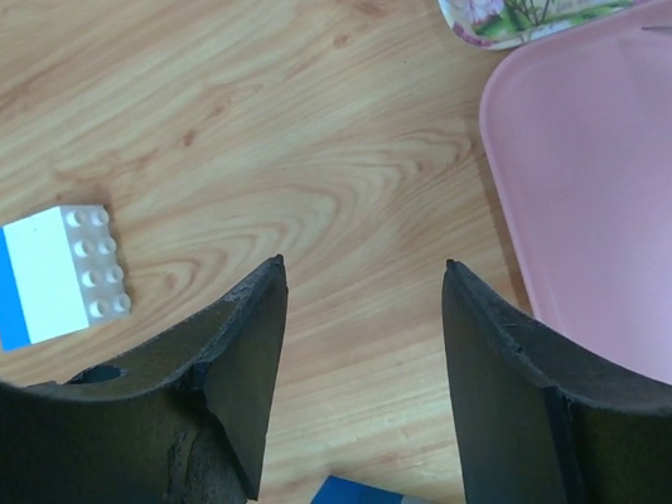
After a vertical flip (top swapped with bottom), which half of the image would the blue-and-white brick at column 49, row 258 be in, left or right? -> Left.
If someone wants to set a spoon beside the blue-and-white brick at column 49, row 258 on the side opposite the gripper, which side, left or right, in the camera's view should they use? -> Left.
